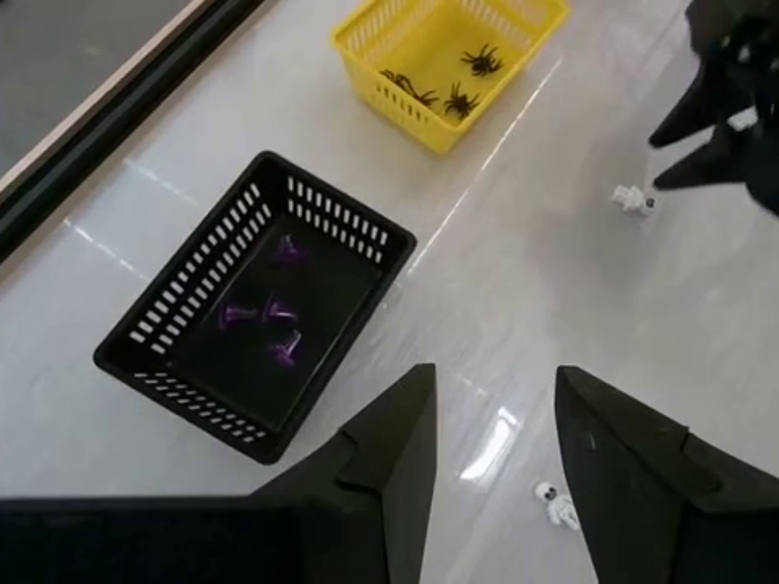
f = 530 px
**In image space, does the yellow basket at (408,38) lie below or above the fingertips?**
Above.

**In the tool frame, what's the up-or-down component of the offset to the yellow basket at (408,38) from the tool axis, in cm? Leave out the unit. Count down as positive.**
-10.8

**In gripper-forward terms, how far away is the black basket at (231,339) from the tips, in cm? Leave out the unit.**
20.7

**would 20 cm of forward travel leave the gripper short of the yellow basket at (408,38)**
Yes.

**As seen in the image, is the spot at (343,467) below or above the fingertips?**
Below.

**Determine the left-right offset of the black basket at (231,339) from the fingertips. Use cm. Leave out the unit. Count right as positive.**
-15.0

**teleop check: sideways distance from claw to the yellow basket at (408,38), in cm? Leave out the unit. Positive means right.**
-4.6

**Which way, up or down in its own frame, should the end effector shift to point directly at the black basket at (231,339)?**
down

